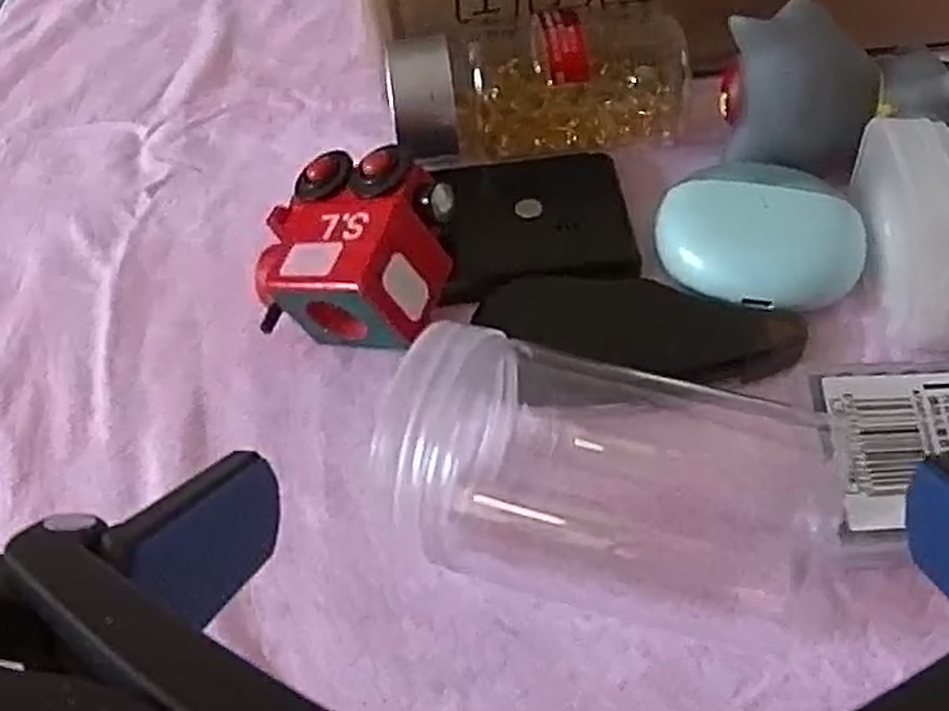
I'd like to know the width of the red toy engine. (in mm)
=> 46 millimeters
